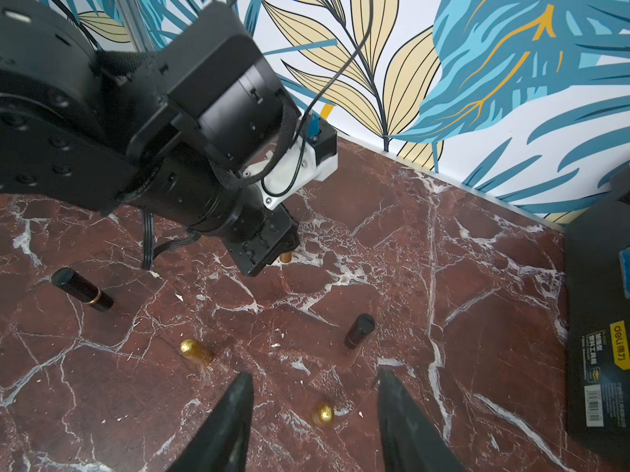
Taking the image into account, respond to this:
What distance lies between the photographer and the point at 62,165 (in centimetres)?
11.8

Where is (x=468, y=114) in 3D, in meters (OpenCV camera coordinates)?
(0.264, -0.195, 0.455)

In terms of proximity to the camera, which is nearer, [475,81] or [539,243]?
[475,81]

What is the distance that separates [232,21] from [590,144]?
0.538 metres

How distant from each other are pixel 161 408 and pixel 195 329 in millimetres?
82

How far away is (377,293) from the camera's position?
38.7 centimetres

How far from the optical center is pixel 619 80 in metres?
0.347

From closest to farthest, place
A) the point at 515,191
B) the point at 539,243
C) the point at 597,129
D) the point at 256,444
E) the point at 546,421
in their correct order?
the point at 256,444 → the point at 546,421 → the point at 597,129 → the point at 539,243 → the point at 515,191

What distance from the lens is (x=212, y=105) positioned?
14.8 centimetres

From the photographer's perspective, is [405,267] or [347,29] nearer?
[405,267]

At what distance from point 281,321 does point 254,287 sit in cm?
6.0

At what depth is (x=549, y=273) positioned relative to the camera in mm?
430

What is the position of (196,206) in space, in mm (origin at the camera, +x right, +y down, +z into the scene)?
(-83, -19, 186)

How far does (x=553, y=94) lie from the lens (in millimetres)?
387

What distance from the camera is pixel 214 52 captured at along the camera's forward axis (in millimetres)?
130

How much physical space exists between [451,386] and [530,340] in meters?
0.141

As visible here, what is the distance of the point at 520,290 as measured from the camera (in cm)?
41.0
